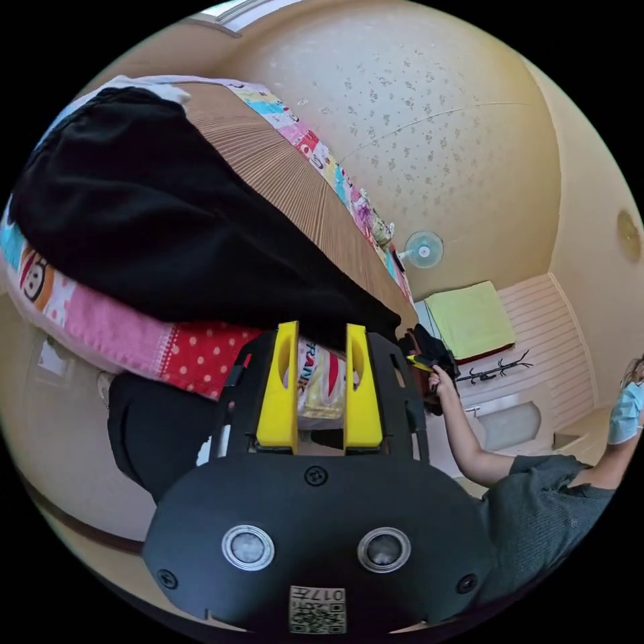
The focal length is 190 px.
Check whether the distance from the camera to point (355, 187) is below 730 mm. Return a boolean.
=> false
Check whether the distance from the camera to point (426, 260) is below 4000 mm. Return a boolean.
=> true
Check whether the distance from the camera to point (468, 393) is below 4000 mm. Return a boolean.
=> true
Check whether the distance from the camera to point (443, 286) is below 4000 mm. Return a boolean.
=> true
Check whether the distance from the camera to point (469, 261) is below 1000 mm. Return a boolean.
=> false
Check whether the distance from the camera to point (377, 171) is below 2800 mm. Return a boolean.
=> true
